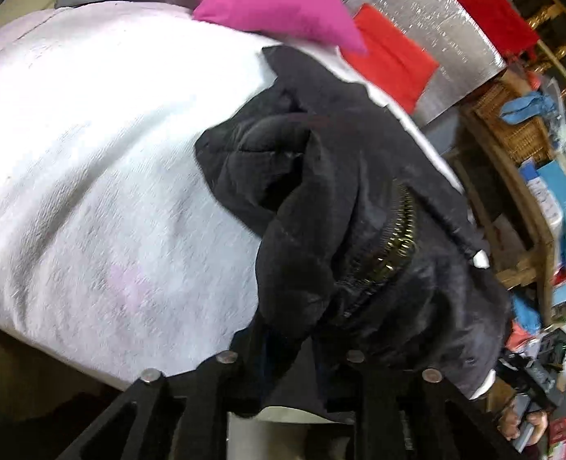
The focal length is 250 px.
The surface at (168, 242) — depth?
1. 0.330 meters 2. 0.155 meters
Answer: 2
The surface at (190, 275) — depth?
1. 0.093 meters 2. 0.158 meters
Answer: 2
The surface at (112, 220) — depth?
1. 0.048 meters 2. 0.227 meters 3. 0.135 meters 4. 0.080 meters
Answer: 3
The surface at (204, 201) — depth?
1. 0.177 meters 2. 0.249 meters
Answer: 1
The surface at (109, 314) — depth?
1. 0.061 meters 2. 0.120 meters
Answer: 2
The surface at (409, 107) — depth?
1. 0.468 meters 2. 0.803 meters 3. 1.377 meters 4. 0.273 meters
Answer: 2
